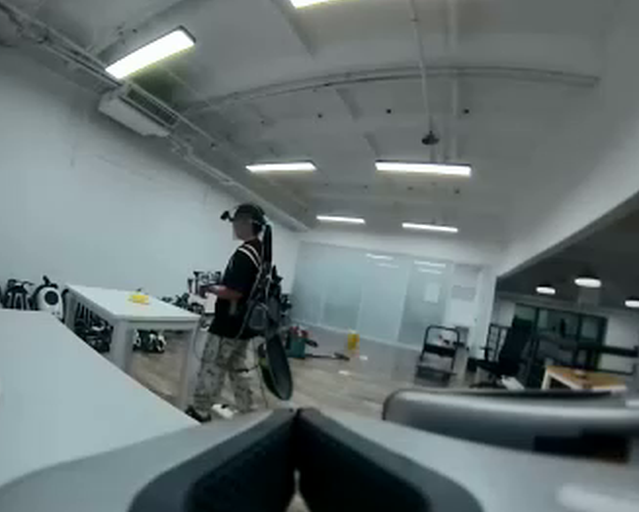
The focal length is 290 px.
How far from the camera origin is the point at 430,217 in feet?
20.040

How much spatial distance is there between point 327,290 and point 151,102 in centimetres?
429.6

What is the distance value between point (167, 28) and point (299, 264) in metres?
4.509

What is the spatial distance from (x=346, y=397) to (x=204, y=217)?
12.645 feet

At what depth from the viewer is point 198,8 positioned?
215.1 cm

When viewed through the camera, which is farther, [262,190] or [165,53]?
[262,190]

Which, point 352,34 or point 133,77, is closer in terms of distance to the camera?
point 352,34

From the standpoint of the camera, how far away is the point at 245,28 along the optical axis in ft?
7.983

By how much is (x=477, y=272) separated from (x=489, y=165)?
2.013m

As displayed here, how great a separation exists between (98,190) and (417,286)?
5.418 metres

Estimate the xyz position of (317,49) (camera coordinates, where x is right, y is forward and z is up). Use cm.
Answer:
(1.9, 273.4, 213.9)

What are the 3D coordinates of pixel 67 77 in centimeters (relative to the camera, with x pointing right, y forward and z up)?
(-302.4, 256.9, 225.9)

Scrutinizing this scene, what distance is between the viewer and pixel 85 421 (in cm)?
39.8

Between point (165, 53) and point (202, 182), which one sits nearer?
point (165, 53)

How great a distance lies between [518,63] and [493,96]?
0.608 m

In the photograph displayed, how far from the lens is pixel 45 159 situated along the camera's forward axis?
99.85 inches

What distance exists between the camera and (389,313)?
212.48 inches

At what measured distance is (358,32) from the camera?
2.457m

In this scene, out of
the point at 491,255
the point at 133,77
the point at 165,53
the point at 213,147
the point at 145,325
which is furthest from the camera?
the point at 491,255

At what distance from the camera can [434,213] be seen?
6.121m

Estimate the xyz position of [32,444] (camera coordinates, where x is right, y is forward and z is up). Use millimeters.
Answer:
(-430, 279, -289)

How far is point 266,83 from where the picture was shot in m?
3.314

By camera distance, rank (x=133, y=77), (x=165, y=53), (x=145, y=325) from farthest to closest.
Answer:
1. (x=133, y=77)
2. (x=165, y=53)
3. (x=145, y=325)
